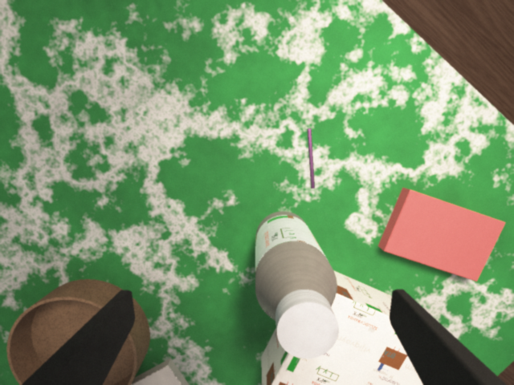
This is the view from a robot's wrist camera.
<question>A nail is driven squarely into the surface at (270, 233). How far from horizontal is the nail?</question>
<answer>0 degrees.</answer>
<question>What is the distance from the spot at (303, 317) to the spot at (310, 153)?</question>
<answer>16.1 centimeters.</answer>
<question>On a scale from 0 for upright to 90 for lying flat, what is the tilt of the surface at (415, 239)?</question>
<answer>90 degrees.</answer>
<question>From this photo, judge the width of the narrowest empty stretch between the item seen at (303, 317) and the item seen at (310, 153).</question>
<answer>2.8 centimeters.</answer>
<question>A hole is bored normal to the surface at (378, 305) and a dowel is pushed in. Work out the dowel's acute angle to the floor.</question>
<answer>0 degrees.</answer>
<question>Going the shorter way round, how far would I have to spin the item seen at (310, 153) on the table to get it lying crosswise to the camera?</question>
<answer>85 degrees.</answer>
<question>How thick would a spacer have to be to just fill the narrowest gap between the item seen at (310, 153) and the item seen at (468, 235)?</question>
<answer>7.7 centimeters.</answer>
